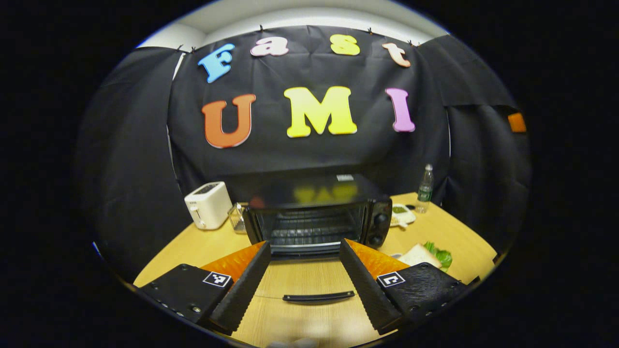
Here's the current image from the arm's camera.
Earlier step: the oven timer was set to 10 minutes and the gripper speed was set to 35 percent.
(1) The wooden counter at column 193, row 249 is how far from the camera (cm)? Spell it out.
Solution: Thirty-four centimetres
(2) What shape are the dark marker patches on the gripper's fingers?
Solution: The marker patches are square.
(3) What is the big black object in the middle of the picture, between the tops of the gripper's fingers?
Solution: It is a toaster oven.
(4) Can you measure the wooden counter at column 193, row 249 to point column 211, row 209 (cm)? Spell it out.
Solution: Eighteen centimetres
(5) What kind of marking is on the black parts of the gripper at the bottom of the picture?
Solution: They have black-and-white square markers that look like printed tags.
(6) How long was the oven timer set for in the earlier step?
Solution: The oven timer was set for 10 minutes.
